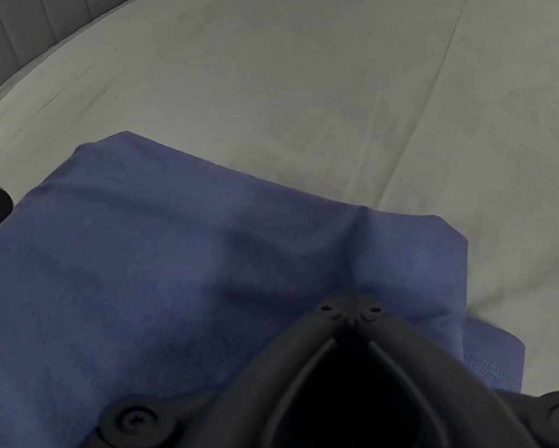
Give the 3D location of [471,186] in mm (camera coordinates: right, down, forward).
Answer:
(103, -17, 145)

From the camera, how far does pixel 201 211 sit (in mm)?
160

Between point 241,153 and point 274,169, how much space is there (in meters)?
0.03

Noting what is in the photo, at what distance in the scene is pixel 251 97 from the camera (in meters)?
0.24

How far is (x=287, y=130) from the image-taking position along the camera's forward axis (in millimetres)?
204

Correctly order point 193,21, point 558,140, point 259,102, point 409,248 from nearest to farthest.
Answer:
point 409,248 < point 558,140 < point 259,102 < point 193,21

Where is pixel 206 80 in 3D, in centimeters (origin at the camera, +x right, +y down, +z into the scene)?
(-7.5, -13.2, 27.4)

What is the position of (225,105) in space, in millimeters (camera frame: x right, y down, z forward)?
(-46, -93, 239)

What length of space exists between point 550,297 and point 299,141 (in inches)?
6.63

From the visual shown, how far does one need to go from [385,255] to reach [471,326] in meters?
0.05

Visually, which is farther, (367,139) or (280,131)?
(280,131)

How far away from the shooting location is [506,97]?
0.580 ft

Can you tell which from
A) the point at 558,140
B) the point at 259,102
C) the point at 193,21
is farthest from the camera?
the point at 193,21

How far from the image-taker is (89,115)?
0.29 metres

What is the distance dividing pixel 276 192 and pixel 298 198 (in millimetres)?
12

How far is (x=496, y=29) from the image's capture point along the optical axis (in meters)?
0.24

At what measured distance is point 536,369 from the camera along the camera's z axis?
91mm

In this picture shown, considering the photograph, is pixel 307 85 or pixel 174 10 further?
pixel 174 10

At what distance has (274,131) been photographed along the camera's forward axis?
20.6cm

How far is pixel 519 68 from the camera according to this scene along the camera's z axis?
194 mm

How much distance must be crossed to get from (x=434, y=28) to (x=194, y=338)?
349 mm

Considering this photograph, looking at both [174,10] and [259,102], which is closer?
[259,102]
